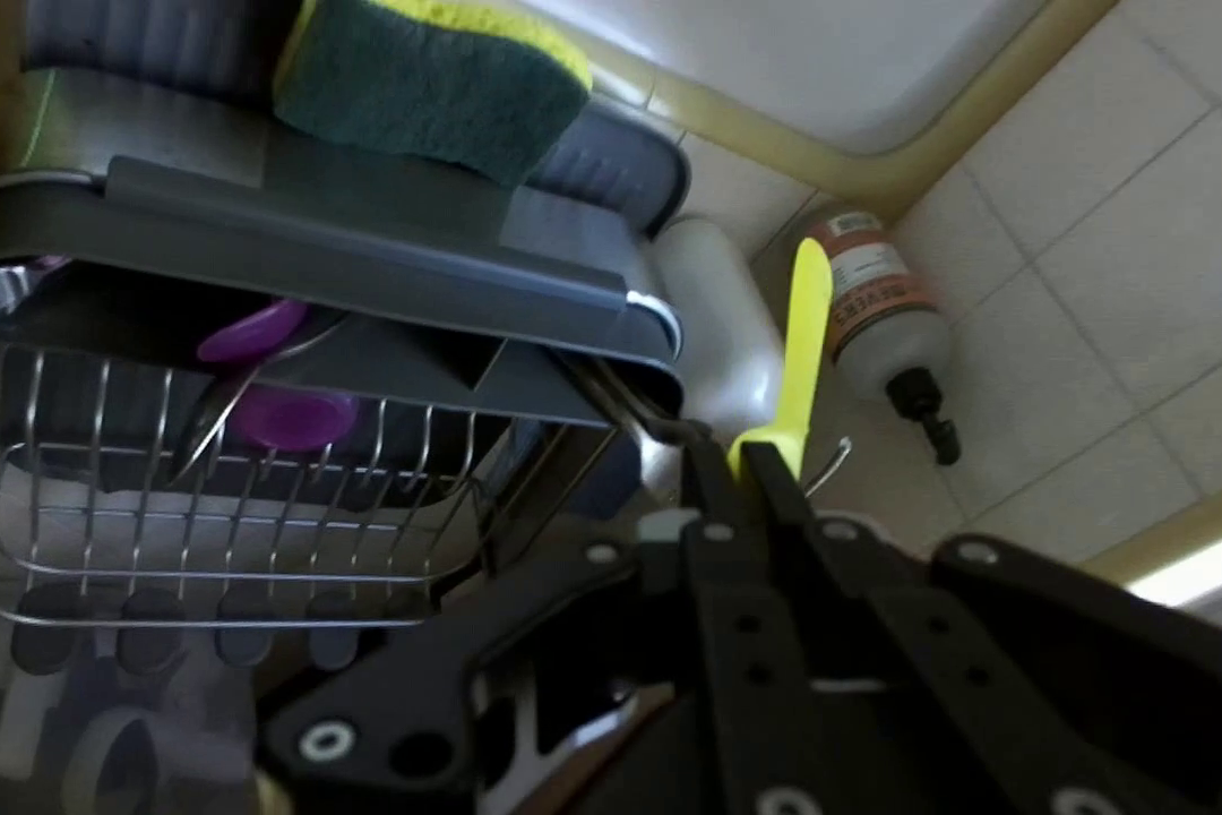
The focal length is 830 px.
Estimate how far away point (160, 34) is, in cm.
33.1
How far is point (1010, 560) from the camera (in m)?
0.117
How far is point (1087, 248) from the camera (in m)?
0.452
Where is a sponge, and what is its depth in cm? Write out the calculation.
Pixel: (450, 83)
Edges: (287, 44), (576, 114)
Size in the image = √((576 − 287)² + (114 − 44)²) = 297 px
Physical size ≈ 11.8 cm
Distance from the camera = focal length × physical size / size in the image = 830 × 11.8 / 297 = 33.0 cm
